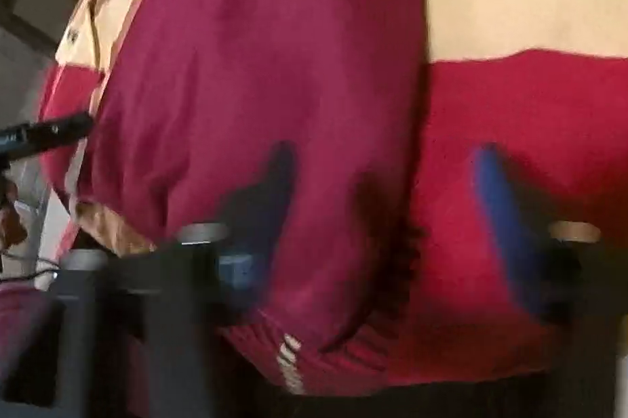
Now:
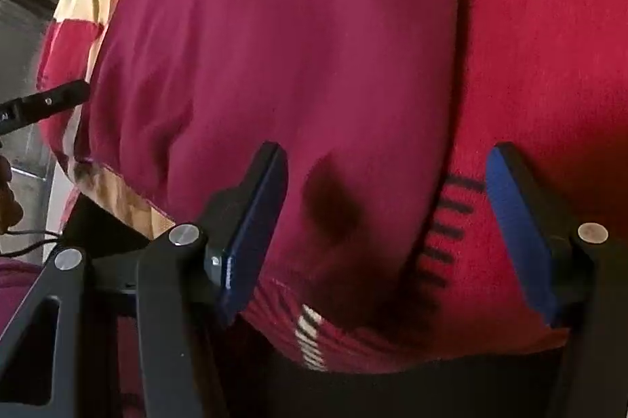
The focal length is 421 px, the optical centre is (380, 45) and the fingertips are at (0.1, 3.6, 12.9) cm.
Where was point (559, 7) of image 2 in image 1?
[505, 83]
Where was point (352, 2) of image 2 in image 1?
[327, 74]
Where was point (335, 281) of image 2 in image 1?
[311, 311]
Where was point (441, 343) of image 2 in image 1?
[401, 365]
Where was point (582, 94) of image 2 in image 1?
[522, 159]
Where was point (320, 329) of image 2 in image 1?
[299, 354]
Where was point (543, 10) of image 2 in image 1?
[491, 86]
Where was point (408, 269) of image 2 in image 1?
[371, 305]
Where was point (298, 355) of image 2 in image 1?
[280, 379]
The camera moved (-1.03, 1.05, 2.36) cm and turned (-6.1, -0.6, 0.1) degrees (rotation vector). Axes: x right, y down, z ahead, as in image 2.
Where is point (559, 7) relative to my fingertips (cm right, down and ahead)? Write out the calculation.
Same point in image 1: (505, 83)
Lens distortion: too large to triangulate
Depth by eye: about 13.0 cm
Right of the camera: about 6.0 cm
Down from the camera: about -1.3 cm
From the fingertips = (right, down, depth) - fingertips = (6.0, -1.3, 13.0) - (0.1, 3.6, 12.9) = (5.9, -4.9, 0.1) cm
Would the fingertips close on that exact spot? no
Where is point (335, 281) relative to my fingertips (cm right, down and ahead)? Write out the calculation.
Same point in image 1: (311, 311)
Lens distortion: too large to triangulate
Depth by eye: about 12.8 cm
Right of the camera: about -1.5 cm
Down from the camera: about 8.1 cm
From the fingertips = (right, down, depth) - fingertips = (-1.5, 8.1, 12.8) - (0.1, 3.6, 12.9) = (-1.6, 4.5, -0.1) cm
Would the fingertips close on that exact spot? no
